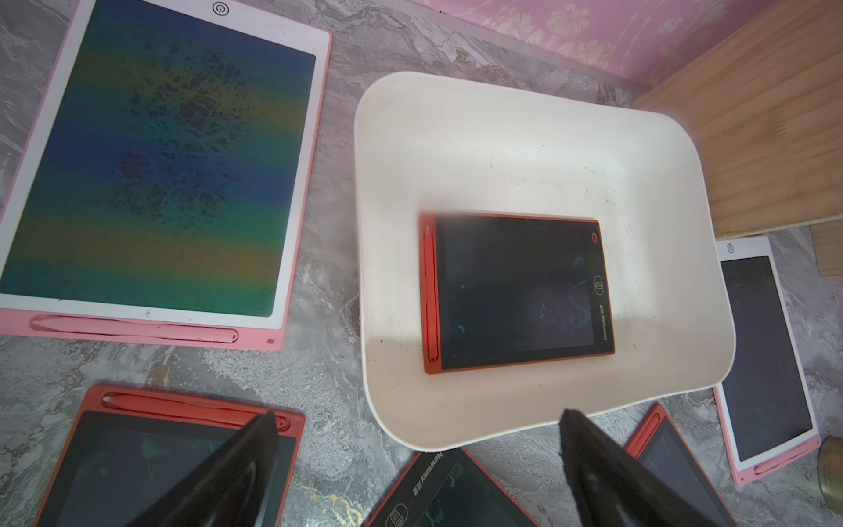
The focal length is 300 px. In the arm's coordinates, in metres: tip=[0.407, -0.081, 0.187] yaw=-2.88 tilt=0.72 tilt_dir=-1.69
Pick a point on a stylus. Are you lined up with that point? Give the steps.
Stylus: pixel (429, 292)
Spot straight below the gripper: (357, 359)
Offset right in the picture ≈ 0.064 m
Offset up in the picture ≈ 0.055 m
Picture right, in the arm's axes = (cos(yaw), sin(yaw)) = (cos(-2.88), sin(-2.88)) = (-0.966, -0.259)
Picture up, in the arm's axes = (-sin(yaw), cos(yaw)) = (0.259, -0.966)
Move = offset right · picture right + offset up · picture up = 0.064 · (-0.966, -0.259) + 0.055 · (0.259, -0.966) = (-0.048, -0.070) m
Goal = tip + move = (0.407, -0.081) + (-0.048, -0.070) = (0.359, -0.151) m
Distance to move = √((-0.048)² + (-0.070)²) = 0.085 m
Lined up (within 0.02 m)? 0.085 ≥ 0.02, so no
